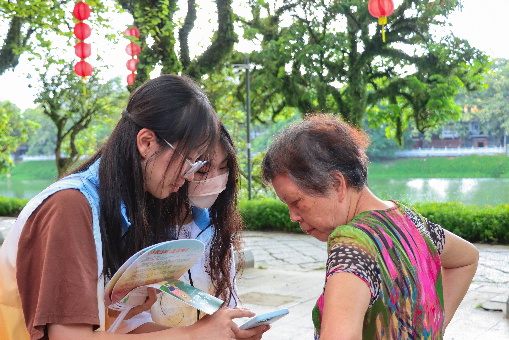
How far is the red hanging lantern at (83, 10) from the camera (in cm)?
618.0
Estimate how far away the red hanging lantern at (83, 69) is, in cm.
671.5
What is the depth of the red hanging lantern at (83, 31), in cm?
634.4
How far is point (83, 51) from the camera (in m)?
6.594
